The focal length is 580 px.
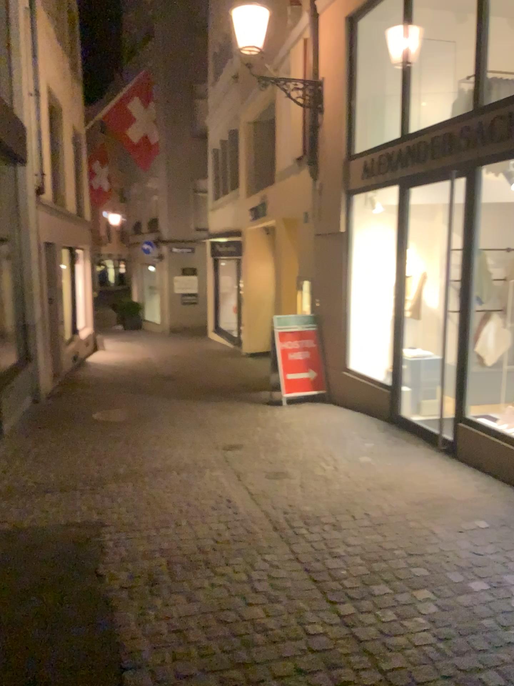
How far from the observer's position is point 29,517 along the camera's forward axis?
3.84 m

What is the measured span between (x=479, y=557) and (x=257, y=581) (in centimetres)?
126

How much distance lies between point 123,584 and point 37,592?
0.42 meters

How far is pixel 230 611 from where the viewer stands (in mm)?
2729

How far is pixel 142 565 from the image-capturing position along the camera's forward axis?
10.4 feet

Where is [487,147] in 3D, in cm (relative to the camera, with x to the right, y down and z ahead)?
(186, -151, 463)

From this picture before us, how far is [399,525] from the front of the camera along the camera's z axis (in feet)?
12.0

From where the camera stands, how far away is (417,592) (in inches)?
113

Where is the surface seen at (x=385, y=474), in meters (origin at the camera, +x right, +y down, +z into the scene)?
(1.04, 1.11, 4.61)

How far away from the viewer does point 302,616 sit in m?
2.69

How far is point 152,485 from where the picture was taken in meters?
4.43

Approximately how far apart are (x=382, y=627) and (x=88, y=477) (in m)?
2.76

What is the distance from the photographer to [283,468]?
4.80m

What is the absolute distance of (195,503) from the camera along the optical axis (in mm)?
4062

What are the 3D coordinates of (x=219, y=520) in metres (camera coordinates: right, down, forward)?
(-0.24, 1.21, 3.79)
